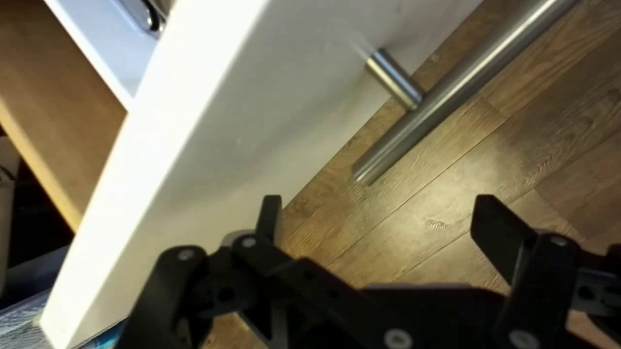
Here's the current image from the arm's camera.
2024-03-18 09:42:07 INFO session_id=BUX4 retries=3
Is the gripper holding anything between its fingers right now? No, nothing between its fingers
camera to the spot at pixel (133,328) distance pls about 8.0 centimetres
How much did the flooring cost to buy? I can't tell from the photo what the flooring cost.
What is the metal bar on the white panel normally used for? Pulling it open or closed
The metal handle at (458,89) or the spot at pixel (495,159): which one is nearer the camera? the metal handle at (458,89)
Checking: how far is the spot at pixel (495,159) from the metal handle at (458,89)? about 90.6 centimetres
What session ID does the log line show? The session ID in the log line is BUX4.
